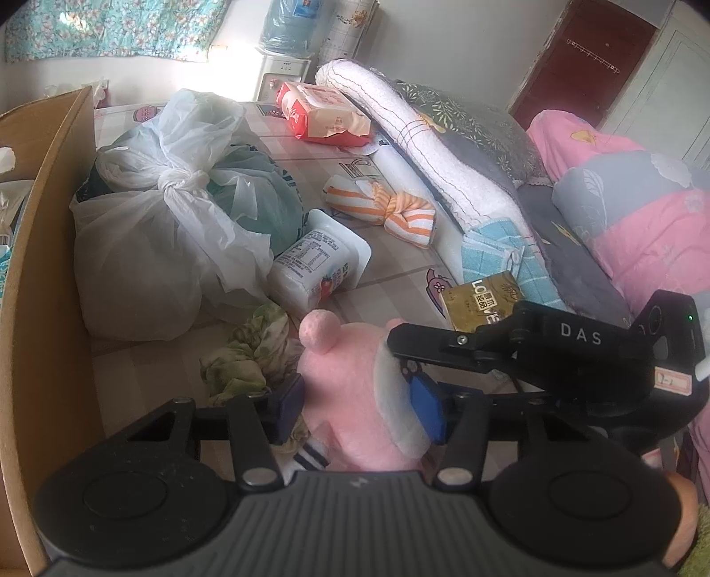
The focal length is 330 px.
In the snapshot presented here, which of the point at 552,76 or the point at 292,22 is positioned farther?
the point at 552,76

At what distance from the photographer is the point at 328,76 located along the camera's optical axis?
0.541m

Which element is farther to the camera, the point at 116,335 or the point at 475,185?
the point at 475,185

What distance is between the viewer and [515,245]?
1.101 feet

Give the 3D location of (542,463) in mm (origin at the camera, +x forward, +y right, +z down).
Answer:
(58, 40, 35)

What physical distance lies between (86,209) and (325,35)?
180.4cm

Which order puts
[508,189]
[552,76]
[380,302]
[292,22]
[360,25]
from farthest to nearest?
1. [552,76]
2. [360,25]
3. [292,22]
4. [508,189]
5. [380,302]

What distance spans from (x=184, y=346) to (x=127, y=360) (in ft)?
0.152

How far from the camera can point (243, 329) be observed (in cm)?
22.0

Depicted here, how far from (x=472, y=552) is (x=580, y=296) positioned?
458 mm

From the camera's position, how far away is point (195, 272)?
7.56 inches

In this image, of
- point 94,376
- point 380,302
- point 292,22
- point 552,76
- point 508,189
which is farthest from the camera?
point 552,76

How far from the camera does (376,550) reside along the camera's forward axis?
0.041m

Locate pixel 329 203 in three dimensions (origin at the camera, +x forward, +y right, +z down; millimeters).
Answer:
(355, -32, -110)

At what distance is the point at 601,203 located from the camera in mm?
472

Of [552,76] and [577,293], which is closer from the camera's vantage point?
[577,293]

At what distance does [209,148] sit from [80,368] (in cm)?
16.9

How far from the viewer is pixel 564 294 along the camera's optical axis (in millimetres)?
355

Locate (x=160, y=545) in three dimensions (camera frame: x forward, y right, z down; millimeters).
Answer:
(36, -33, 40)

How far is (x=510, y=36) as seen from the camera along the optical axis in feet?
5.661

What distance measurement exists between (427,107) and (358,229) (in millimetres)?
323

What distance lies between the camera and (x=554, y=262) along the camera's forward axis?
41.9 centimetres

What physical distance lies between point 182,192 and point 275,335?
0.365 ft
